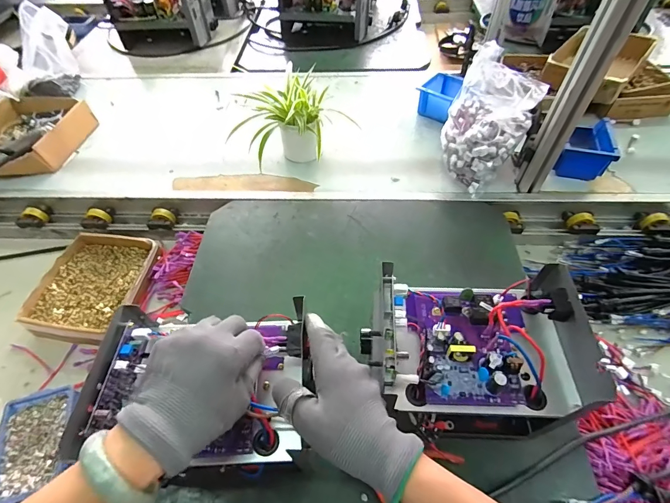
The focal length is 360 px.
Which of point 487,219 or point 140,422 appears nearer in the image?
point 140,422

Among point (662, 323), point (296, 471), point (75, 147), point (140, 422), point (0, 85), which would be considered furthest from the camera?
point (0, 85)

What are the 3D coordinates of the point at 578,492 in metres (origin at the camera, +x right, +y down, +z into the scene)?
(0.291, 0.288, 0.426)

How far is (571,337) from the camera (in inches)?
14.83

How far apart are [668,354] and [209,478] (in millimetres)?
751

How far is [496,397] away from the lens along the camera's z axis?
1.192 feet

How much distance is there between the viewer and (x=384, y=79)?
106.4 cm

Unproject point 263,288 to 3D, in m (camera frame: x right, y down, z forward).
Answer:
(-0.124, 0.064, 0.617)

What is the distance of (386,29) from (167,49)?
2.432 ft

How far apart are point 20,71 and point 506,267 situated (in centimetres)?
139.8

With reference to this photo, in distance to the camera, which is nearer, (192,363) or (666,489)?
(192,363)

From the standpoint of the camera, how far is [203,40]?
47.17 inches

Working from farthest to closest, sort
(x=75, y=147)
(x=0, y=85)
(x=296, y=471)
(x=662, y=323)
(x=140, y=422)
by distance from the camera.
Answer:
1. (x=0, y=85)
2. (x=75, y=147)
3. (x=662, y=323)
4. (x=296, y=471)
5. (x=140, y=422)

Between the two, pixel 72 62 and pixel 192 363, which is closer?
pixel 192 363

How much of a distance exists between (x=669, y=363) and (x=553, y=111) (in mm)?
462

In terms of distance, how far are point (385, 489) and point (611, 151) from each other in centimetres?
75.6

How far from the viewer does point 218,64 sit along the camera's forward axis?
1.149 meters

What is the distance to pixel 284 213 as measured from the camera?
728 mm

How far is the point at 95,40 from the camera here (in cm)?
127.4

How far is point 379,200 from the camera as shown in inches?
28.98

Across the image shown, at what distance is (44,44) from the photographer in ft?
3.233

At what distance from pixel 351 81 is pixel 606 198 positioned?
70.8 centimetres

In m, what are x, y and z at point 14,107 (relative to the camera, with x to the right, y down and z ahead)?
(-0.852, -0.383, 0.948)
